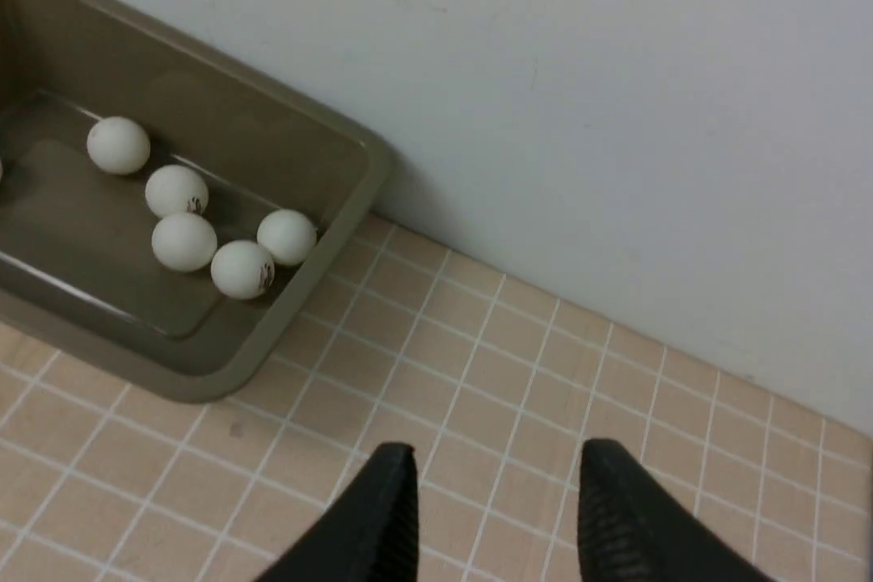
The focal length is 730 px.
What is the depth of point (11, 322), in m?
0.371
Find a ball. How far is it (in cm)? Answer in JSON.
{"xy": [117, 138], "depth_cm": 50.4}
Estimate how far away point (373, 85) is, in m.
0.485
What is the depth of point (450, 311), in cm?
55.9
